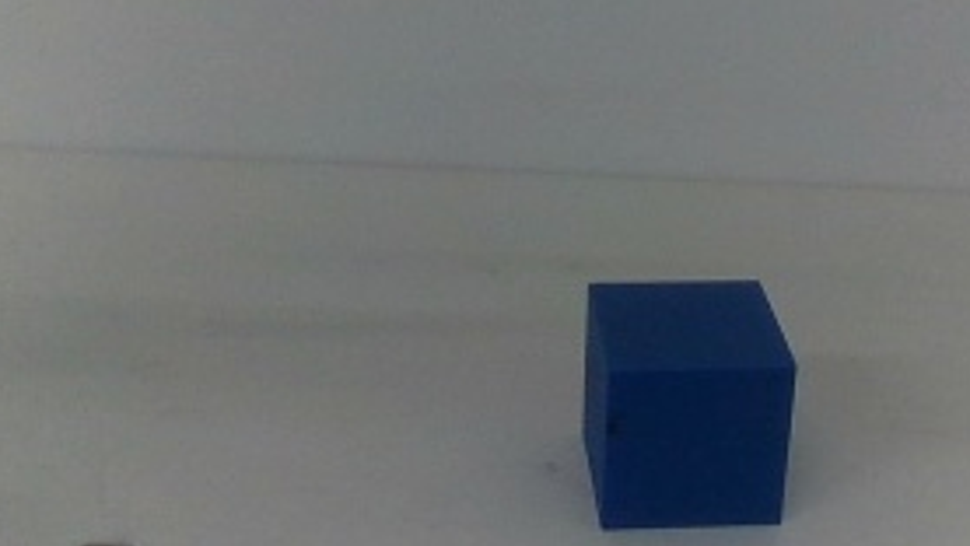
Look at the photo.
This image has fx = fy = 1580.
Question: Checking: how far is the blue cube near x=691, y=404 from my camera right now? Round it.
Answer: Approximately 16 inches.

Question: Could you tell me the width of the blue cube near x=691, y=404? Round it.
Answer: Maybe 2 inches.

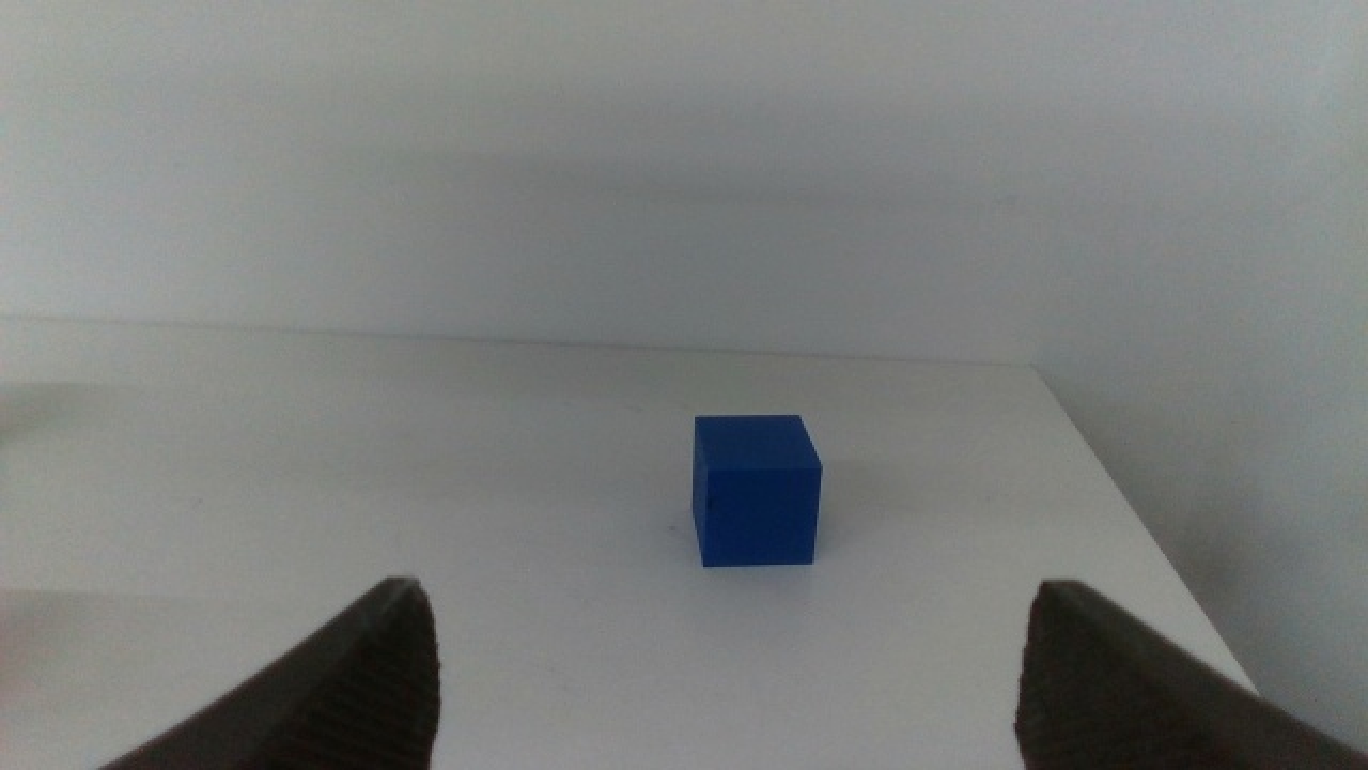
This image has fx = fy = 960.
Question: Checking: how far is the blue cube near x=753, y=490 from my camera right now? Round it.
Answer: Approximately 16 inches.

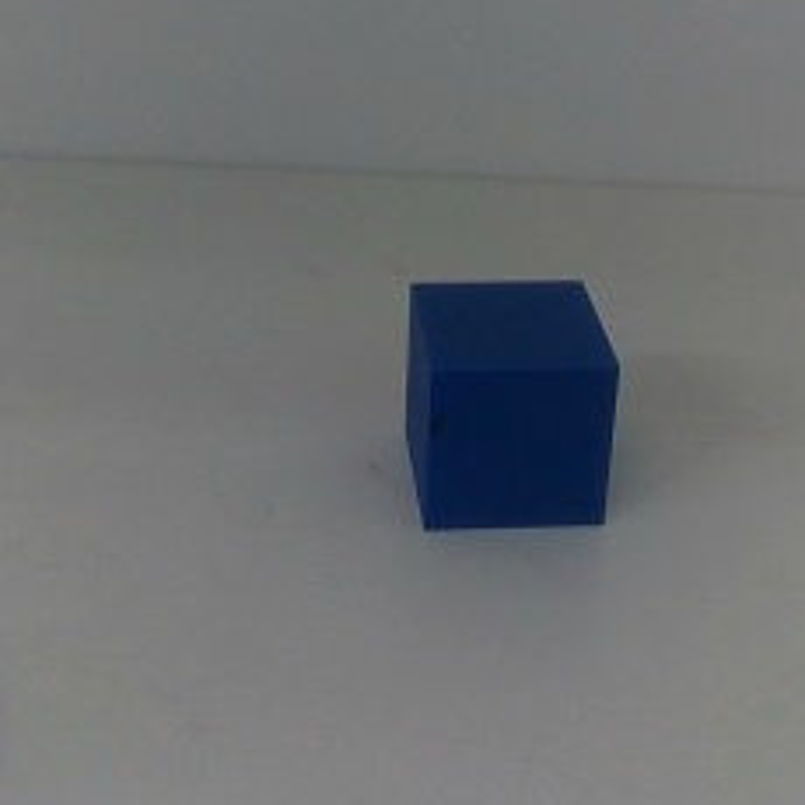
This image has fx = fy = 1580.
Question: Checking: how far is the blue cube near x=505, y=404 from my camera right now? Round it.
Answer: Approximately 16 inches.

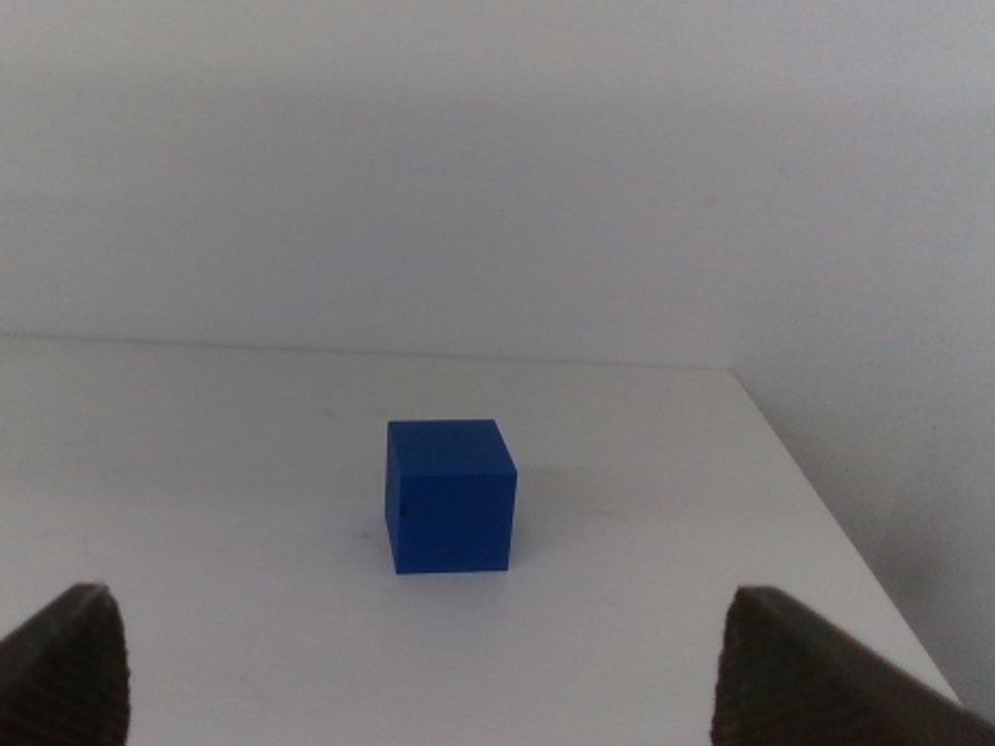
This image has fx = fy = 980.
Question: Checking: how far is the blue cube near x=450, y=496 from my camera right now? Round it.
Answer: Approximately 16 inches.

